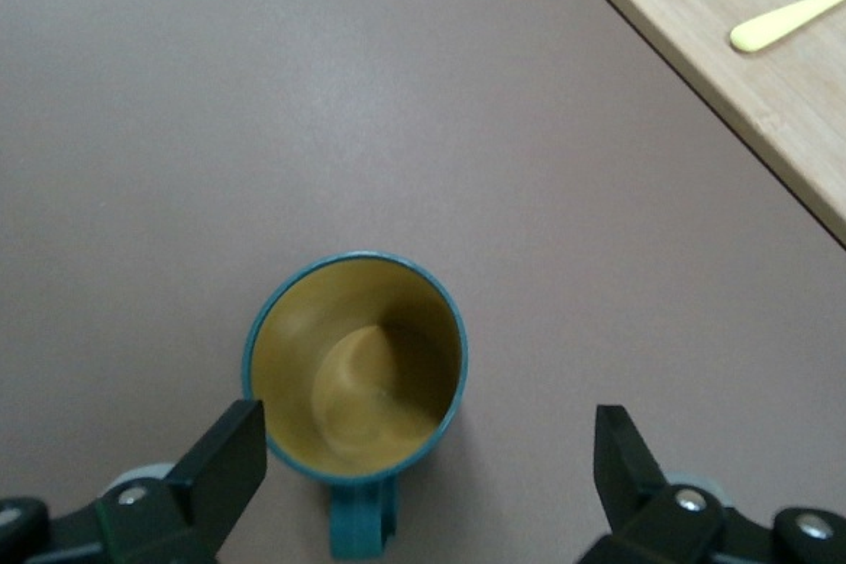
which one closer to gripper, the cup or the rectangular wooden cutting board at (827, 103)?
The nearer one: the cup.
